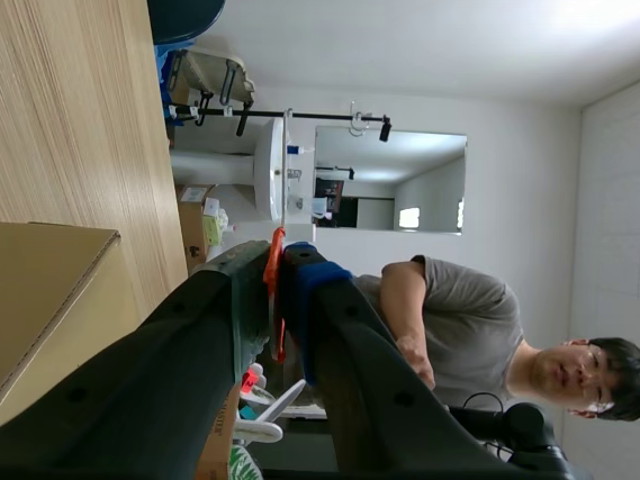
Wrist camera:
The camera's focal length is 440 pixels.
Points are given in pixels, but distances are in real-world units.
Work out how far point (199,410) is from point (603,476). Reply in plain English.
It's about 2.87 meters.
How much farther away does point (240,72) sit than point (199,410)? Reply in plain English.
1.89 meters behind.
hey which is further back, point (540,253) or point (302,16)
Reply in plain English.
Point (540,253) sits farther back.
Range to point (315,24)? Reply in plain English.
1.78 meters from the camera.
